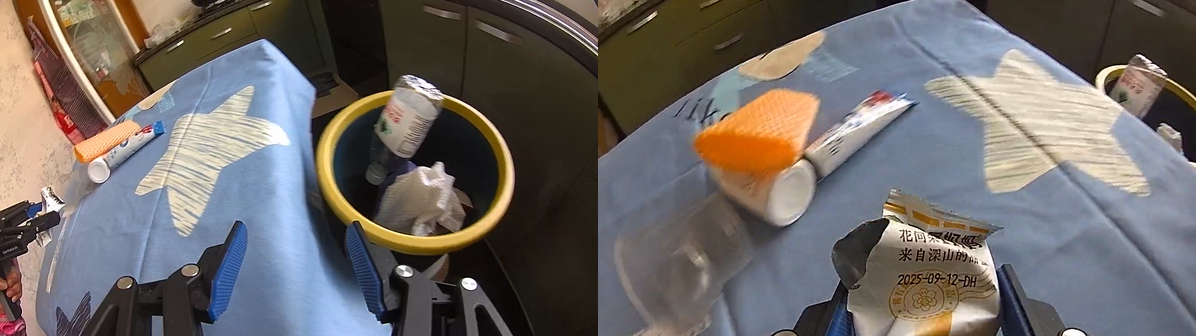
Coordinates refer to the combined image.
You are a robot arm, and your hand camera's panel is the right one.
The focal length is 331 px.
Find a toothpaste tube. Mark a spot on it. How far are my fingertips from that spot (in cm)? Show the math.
Where the fingertips would meet: pixel (922, 281), depth ≈ 13.1 cm
Toothpaste tube: pixel (845, 135), depth ≈ 23.8 cm
Forward = object depth - fingertip depth = 23.8 - 13.1 = 10.7 cm
Right of the fingertips ≈ -5.7 cm
Down from the fingertips ≈ -8.0 cm
Straight-line distance = √(forward² + right² + down²) = √(10.7² + (-5.7)² + (-8.0)²) = 14.5 cm
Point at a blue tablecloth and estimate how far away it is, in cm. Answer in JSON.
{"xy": [1088, 244], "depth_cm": 20.4}
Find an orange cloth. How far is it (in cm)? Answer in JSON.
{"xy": [755, 132], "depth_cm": 16.9}
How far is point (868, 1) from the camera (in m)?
1.316
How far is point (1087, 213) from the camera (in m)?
0.219
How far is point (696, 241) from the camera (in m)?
0.158
